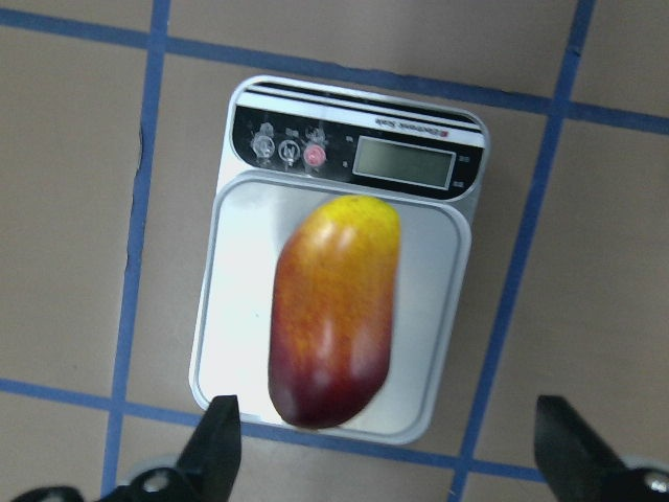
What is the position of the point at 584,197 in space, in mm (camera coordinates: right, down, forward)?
(150, -33, 304)

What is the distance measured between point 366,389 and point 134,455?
21.1 centimetres

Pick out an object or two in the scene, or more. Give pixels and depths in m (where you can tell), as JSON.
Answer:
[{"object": "mango", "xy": [335, 315]}, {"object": "scale", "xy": [441, 293], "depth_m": 0.284}]

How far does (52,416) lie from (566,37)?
41.1cm

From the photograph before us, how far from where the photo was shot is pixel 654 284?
1.034 ft

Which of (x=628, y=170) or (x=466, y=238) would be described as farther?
(x=628, y=170)

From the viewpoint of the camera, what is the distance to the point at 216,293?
281mm

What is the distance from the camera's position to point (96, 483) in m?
0.347

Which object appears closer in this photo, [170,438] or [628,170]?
[628,170]

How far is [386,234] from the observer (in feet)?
0.756

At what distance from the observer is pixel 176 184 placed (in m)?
0.303

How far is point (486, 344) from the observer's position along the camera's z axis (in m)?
0.324

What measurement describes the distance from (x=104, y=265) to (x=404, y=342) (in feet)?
0.645

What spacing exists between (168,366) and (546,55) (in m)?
0.308

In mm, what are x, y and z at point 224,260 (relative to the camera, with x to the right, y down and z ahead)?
(-67, 6, 277)

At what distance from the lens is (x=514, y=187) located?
0.303m

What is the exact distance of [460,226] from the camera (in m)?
0.271
